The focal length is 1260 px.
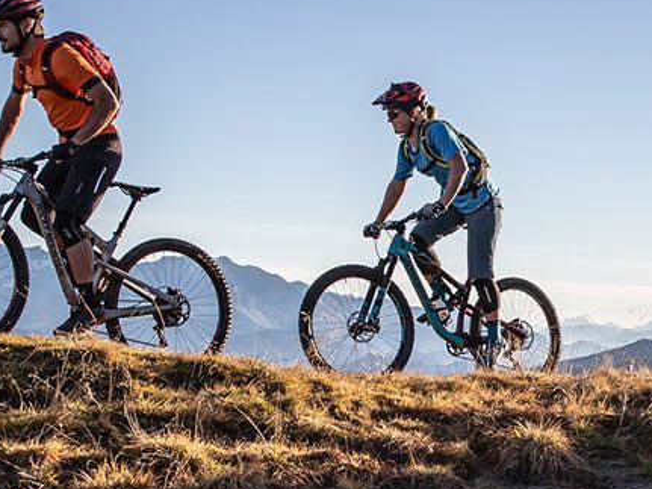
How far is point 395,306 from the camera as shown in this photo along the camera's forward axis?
1401 centimetres

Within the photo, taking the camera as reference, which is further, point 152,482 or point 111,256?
point 111,256

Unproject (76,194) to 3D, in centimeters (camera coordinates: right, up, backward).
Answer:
(-212, 41, -1205)

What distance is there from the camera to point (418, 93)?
1374 centimetres

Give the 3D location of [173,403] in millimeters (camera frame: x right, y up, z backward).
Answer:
(-1199, -1318, -10823)

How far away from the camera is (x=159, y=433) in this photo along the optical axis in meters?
10.1

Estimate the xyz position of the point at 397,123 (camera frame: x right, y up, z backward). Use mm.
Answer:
(794, 1283, -13828)

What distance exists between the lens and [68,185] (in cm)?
1201

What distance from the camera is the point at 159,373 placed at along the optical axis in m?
11.5

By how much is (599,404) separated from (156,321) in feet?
14.4

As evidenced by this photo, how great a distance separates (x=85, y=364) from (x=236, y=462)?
86.0 inches

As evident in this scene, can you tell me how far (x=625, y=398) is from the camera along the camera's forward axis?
12572 mm

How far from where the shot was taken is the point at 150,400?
10883 mm

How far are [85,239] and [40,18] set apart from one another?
196cm

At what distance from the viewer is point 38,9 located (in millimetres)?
11925

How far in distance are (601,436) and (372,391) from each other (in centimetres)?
220

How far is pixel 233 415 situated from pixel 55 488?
204cm

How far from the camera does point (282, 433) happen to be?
1060 centimetres

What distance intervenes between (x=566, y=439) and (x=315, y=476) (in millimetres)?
2620
